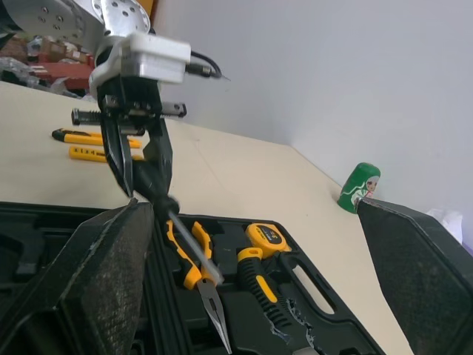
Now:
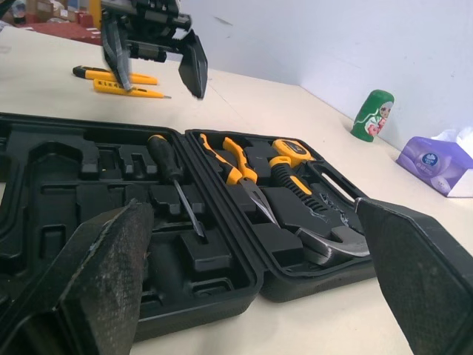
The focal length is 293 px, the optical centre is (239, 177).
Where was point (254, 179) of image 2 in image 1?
[214, 281]
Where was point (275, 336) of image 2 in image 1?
out of view
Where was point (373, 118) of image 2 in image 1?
[359, 191]
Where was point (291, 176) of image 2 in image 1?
[257, 276]
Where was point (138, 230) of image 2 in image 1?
on the gripper
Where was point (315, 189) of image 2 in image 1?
[283, 293]
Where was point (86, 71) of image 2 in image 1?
[66, 135]
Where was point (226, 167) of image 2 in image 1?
[185, 265]
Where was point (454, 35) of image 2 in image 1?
[438, 117]
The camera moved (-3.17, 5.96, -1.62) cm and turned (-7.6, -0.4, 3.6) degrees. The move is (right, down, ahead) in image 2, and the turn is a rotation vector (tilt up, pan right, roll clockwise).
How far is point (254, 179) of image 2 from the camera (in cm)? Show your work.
Match in image 1: (214, 281)
Lens distortion: small
With the camera's turn undone = (214, 281) rotated by (7.6, 0.4, -3.6) degrees = (222, 240)
Parallax in y = 240 − 179 = 61 px
Pixels from centre = 240 − 177 = 63 px
Depth = (focal length × move down − pixels from centre × move ahead) / parallax = (293 × 5.96 − 63 × (-1.62)) / 61 = (1746.28 − (-102.06)) / 61 = 1848.34 / 61 = 30.3 cm
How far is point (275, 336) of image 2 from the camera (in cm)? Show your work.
Match in image 1: out of view, so can't triangulate
Estimated depth ≈ 18.6 cm
